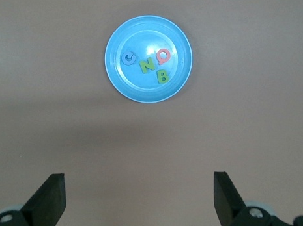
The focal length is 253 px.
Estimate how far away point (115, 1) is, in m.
0.583
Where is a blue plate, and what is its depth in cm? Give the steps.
Position in the image: (149, 95)
Edge pixels: (104, 59), (192, 59)
Span in the image = 192 - 104 = 88 px
Physical span ≈ 19.9 cm
Distance = focal length × physical span / span in the image = 253 × 19.9 / 88 = 57.2 cm
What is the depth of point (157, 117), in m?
0.603
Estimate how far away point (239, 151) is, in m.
0.603
